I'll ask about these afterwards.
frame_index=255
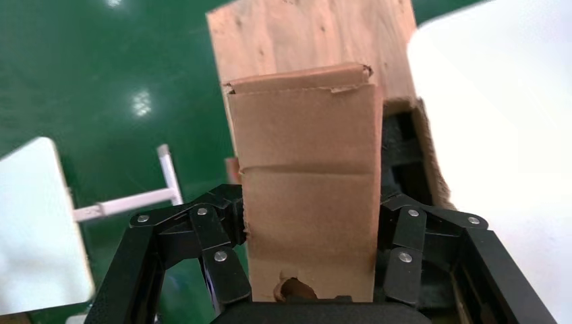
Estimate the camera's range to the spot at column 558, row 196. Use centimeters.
47.1 centimeters
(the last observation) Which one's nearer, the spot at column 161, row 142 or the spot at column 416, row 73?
the spot at column 416, row 73
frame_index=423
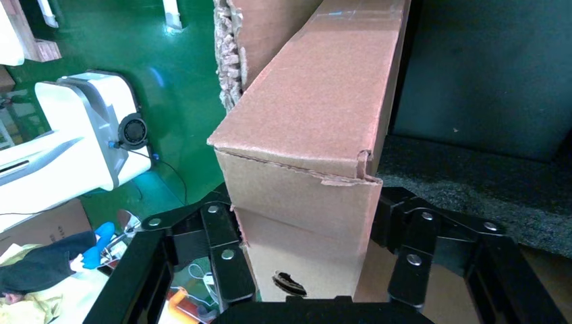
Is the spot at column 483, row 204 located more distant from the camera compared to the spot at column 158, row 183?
no
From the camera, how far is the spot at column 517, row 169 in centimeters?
30.1 centimeters
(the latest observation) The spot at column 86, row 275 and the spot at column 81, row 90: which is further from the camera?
the spot at column 86, row 275
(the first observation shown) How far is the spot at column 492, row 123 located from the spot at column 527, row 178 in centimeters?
10.9 centimeters
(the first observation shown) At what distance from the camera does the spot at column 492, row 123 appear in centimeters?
47.9 centimeters
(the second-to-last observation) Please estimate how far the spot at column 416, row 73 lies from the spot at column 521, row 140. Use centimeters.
19.7 centimeters
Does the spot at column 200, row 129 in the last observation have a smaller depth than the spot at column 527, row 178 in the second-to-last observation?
no
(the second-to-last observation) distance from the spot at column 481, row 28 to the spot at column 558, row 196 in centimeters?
29.8 centimeters
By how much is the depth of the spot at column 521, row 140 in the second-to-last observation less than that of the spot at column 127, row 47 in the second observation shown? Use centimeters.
103.9 centimeters
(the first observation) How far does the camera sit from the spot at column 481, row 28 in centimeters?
45.4 centimeters
